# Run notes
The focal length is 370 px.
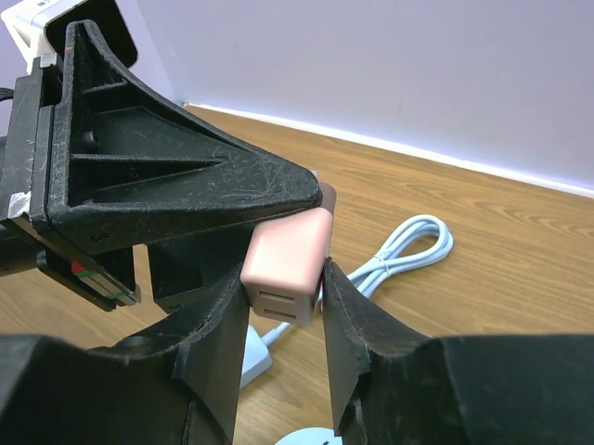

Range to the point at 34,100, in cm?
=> 12.9
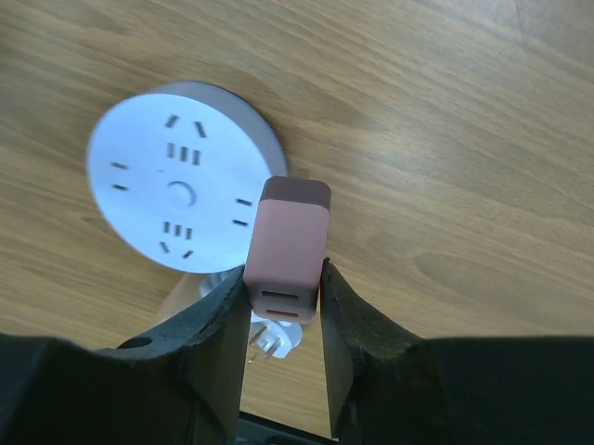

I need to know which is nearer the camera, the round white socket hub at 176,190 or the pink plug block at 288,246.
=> pink plug block
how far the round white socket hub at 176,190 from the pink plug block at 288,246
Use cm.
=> 8.5
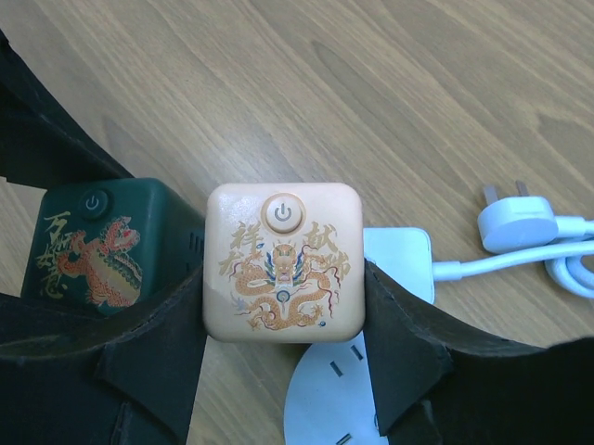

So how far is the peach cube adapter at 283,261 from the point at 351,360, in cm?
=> 8.3
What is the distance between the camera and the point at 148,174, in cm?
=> 24.5
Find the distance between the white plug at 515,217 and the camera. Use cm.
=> 19.1
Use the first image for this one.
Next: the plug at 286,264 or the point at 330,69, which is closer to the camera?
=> plug at 286,264
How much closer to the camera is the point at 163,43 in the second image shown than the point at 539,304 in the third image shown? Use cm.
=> 3.2
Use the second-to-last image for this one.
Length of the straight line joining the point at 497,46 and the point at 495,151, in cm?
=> 5.0
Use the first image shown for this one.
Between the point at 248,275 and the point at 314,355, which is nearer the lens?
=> point at 248,275
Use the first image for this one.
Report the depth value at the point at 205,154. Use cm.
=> 13.1
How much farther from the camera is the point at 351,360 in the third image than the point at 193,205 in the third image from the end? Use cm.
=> 6.4
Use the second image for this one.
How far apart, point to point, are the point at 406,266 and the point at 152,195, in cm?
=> 15.7
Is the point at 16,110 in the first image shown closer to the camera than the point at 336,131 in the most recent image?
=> Yes.
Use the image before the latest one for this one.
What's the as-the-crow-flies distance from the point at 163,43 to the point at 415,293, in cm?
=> 20.9
